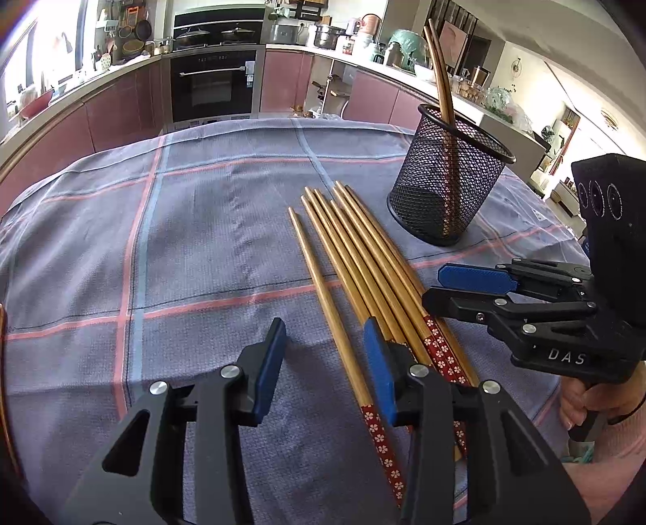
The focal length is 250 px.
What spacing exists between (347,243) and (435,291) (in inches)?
2.71

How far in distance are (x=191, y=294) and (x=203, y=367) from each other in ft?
0.145

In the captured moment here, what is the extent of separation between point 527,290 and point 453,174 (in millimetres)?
100

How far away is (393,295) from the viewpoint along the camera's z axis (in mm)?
148

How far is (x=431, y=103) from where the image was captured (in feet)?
2.205

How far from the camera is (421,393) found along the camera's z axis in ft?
0.214

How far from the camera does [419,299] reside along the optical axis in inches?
5.87

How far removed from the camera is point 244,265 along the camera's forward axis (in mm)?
148

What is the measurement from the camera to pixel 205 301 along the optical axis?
0.126m

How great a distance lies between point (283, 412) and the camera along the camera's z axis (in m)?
0.100

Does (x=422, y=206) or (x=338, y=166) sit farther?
(x=338, y=166)

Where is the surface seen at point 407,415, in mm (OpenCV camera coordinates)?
(25, 46, 61)

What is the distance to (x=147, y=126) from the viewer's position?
1268 mm

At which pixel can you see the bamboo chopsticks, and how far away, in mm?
(355, 263), 162 mm

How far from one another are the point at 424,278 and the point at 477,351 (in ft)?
0.219

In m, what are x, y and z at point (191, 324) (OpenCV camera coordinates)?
(-0.071, 0.034, 0.116)

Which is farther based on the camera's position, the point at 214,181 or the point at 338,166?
the point at 338,166

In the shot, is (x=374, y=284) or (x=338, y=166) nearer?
(x=374, y=284)
